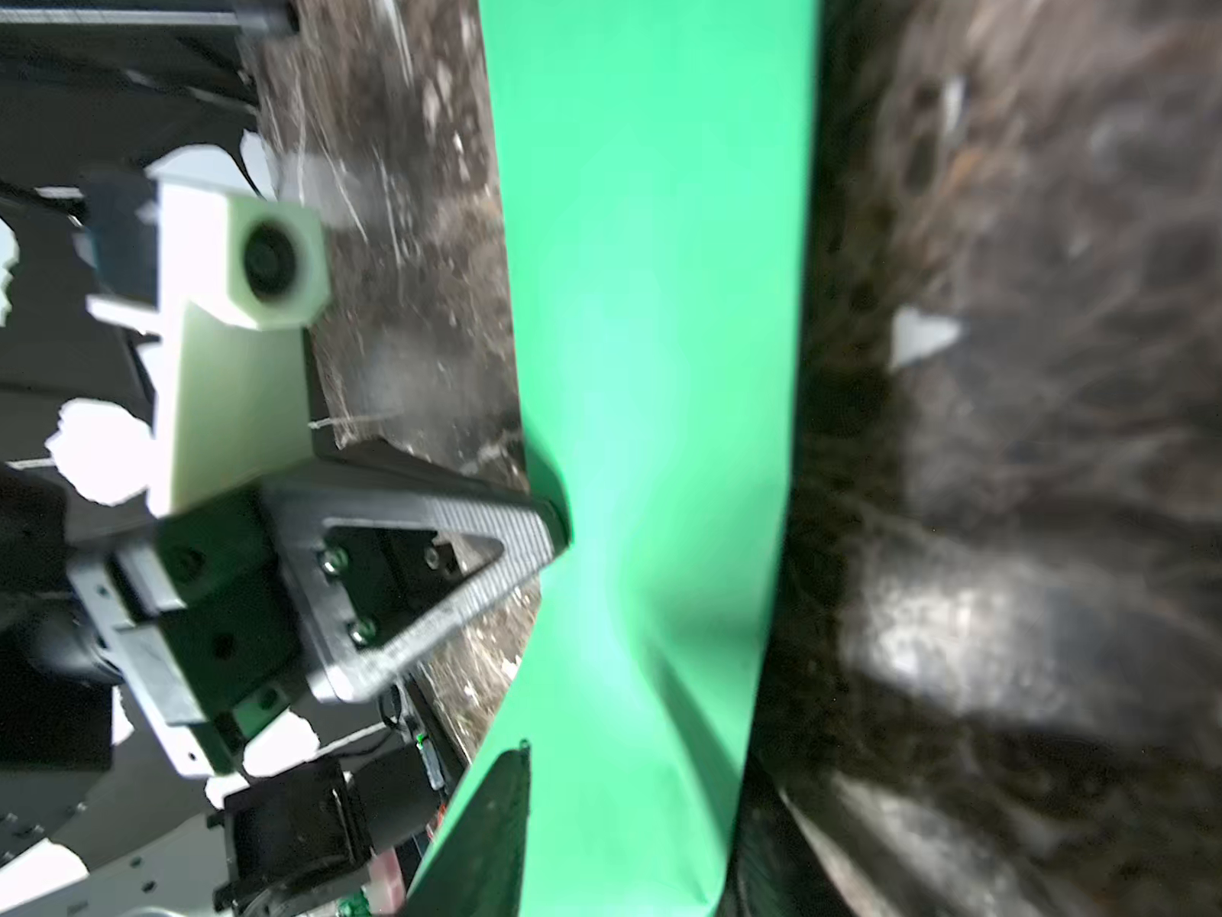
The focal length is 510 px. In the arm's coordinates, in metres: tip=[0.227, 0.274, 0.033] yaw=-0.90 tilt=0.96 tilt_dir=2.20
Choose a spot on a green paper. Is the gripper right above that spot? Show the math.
Green paper: pixel (651, 100)
Spot straight below the gripper: (701, 711)
Gap right in the image ~ -0.014 m
Gap up in the image ~ 0.099 m
Image right, in the arm's axes = (cos(yaw), sin(yaw)) = (cos(-0.90), sin(-0.90)) = (0.622, -0.783)
Image up, in the arm's axes = (-sin(yaw), cos(yaw)) = (0.783, 0.622)
Move = gap right * image right + gap up * image up = -0.014 * (0.622, -0.783) + 0.099 * (0.783, 0.622) = (0.069, 0.073) m
Goal = tip + move = (0.227, 0.274) + (0.069, 0.073) = (0.296, 0.347) m
Distance to move = sqrt(0.069**2 + 0.073**2) = 0.100 m
Lined up (within 0.02 m)? 0.100 >= 0.02, so no
